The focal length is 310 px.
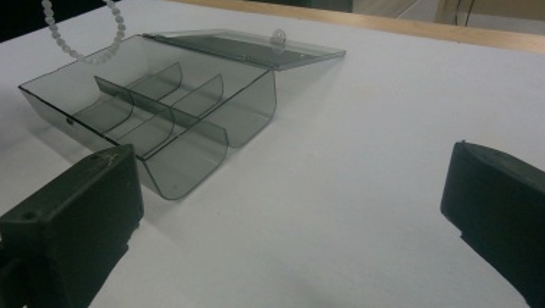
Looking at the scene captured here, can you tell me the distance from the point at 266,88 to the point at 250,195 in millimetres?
84

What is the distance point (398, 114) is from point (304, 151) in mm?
86

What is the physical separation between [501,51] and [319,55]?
7.02 inches

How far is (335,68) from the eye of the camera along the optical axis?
0.32m

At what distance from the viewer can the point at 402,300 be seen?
5.70 inches

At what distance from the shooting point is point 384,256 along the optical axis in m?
0.16

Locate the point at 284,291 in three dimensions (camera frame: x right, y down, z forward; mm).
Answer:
(6, 68, 153)

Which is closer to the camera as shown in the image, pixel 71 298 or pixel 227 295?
pixel 71 298

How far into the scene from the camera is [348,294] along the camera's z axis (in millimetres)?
149

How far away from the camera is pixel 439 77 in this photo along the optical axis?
0.29 m

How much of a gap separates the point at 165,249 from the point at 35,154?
0.17m

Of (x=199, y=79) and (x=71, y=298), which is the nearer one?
(x=71, y=298)

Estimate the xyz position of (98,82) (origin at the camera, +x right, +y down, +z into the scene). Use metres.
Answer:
(-0.170, -0.070, 0.304)

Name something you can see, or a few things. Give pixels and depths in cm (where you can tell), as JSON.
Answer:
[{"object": "box", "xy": [253, 107], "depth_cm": 23.2}, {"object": "white bead bracelet", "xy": [120, 28]}]

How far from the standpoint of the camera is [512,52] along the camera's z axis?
12.03 inches

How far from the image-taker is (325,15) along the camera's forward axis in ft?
1.63

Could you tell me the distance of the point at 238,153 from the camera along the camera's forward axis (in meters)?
0.24

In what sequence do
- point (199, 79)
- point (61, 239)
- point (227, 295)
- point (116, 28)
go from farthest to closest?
point (116, 28), point (199, 79), point (227, 295), point (61, 239)
